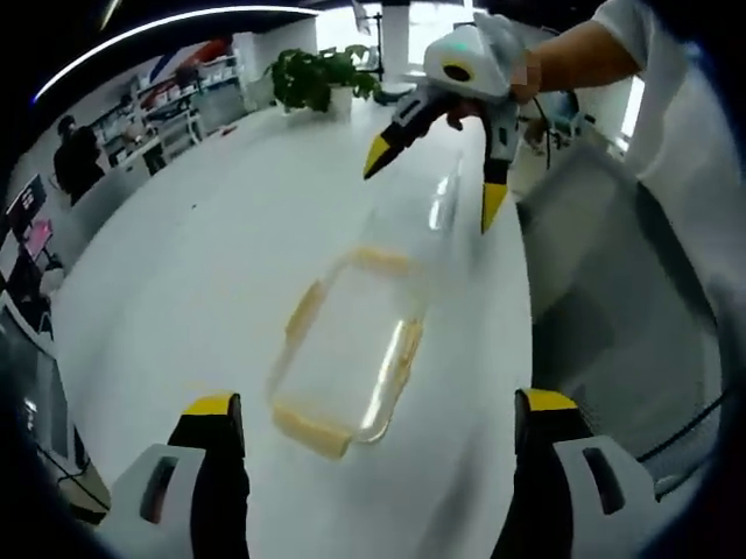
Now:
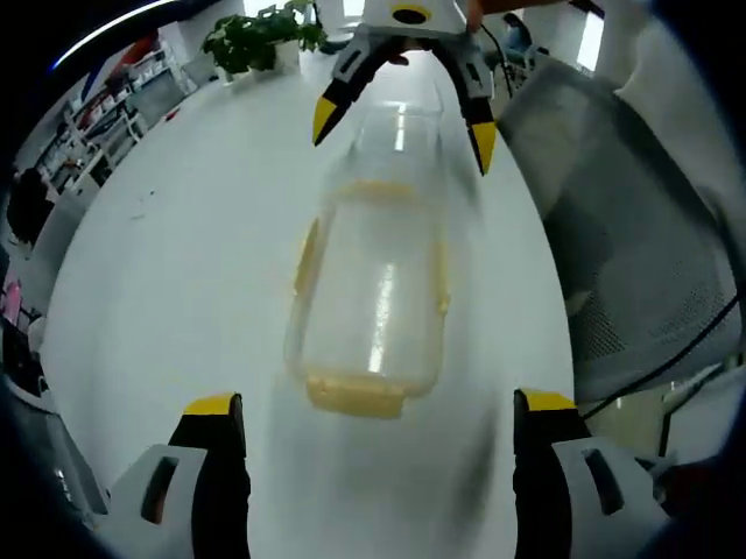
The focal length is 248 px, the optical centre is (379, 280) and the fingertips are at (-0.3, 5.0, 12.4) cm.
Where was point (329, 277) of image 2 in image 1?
[317, 330]
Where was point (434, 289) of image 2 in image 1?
[402, 360]
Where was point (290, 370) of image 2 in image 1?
[266, 399]
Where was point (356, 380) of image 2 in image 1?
[317, 419]
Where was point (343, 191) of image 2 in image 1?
[351, 255]
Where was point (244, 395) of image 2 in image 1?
[241, 395]
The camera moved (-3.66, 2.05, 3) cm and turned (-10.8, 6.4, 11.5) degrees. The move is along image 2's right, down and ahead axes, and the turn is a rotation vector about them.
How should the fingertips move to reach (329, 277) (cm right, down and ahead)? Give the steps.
Same point in image 1: (317, 330)
Lens distortion: small
Corrected for the turn = (317, 330) rotated by (10.8, -6.4, -11.5) degrees = (295, 298)
Shift in x = 295 - 329 = -34 px
Pixels from centre = 295 - 379 = -84 px
Depth = (focal length * move right - pixels from centre * move ahead) / shift = (248 * (-3.66) - (-84) * 3) / (-34) = (-907.68 - (-252)) / (-34) = -655.68 / (-34) = 19.3 cm
Right of the camera = (x - centre x) * depth / focal length = (329 - 379) * 19.3 / 248 = -3.9 cm
Down from the camera = (y - centre y) * depth / focal length = (277 - 280) * 19.3 / 248 = -0.2 cm
From the fingertips = (right, down, depth) - fingertips = (-3.9, -0.2, 19.3) - (-0.3, 5.0, 12.4) = (-3.6, -5.2, 6.9) cm
If I closed now, would that point be between the fingertips? no
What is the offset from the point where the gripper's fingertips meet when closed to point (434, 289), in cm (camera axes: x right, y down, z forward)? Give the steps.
Same point in image 1: (402, 360)
Lens distortion: small
Corrected for the turn = (402, 360) rotated by (10.8, -6.4, -11.5) degrees = (384, 308)
Shift in x = 384 - 434 = -50 px
Pixels from centre = 384 - 379 = 5 px
Depth = (focal length * move right - pixels from centre * move ahead) / shift = (248 * (-3.66) - 5 * 3) / (-50) = (-907.68 - 15) / (-50) = -922.68 / (-50) = 18.5 cm
Right of the camera = (x - centre x) * depth / focal length = (434 - 379) * 18.5 / 248 = 4.1 cm
Down from the camera = (y - centre y) * depth / focal length = (289 - 280) * 18.5 / 248 = 0.7 cm
From the fingertips = (right, down, depth) - fingertips = (4.1, 0.7, 18.5) - (-0.3, 5.0, 12.4) = (4.4, -4.3, 6.1) cm
If I closed now, would that point be between the fingertips? no
